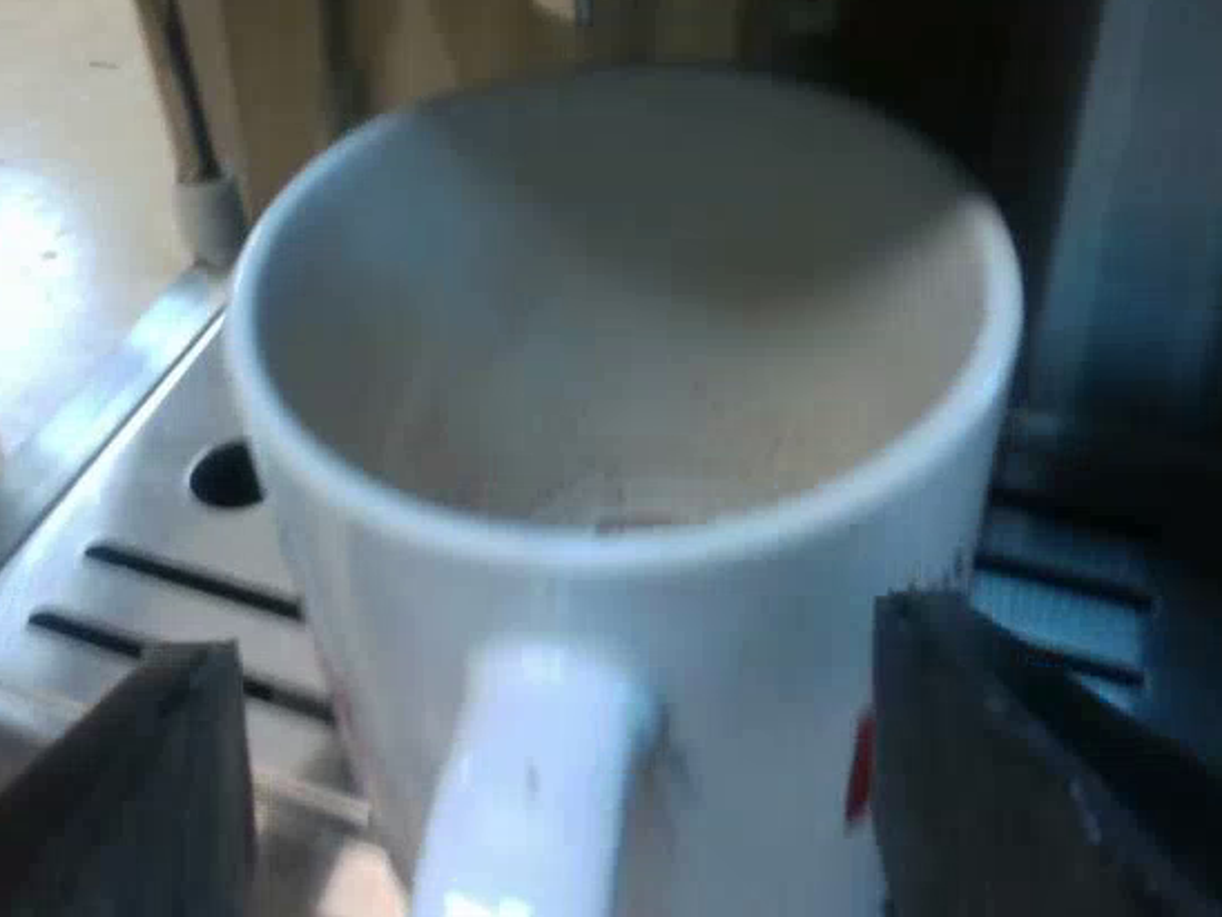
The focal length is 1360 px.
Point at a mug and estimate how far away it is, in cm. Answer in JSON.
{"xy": [621, 360], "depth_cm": 19.7}
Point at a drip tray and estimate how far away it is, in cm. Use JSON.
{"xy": [123, 536], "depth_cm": 24.7}
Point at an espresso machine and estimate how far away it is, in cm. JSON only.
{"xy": [1035, 1], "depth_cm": 18.7}
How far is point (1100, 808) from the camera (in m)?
0.086
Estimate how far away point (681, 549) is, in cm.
11.5
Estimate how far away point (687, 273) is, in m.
0.186
